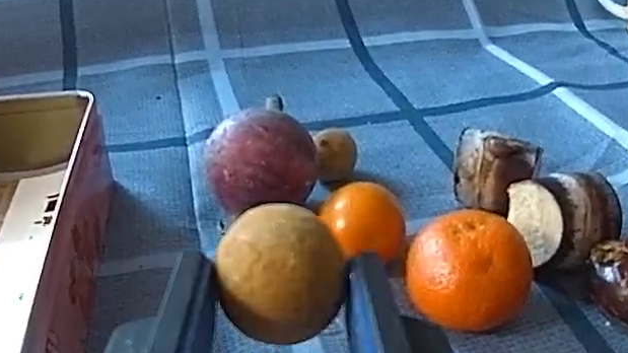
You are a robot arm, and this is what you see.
Prompt: Pulled directly away from the camera, would the tan round fruit at pixel 282,265 lead the way ahead of the purple-red fruit at pixel 259,150? Format: JSON
Response: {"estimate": "no"}

Prompt: If the robot collected items in top-down order as shown in the photo, which of the purple-red fruit at pixel 259,150 or the tan round fruit at pixel 282,265 would be collected earlier? Format: JSON
Response: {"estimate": "the purple-red fruit"}

Prompt: Suppose a depth-based mist overlay is applied to the picture. Which of the purple-red fruit at pixel 259,150 or the tan round fruit at pixel 282,265 would be hidden more by the mist? Format: JSON
Response: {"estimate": "the purple-red fruit"}

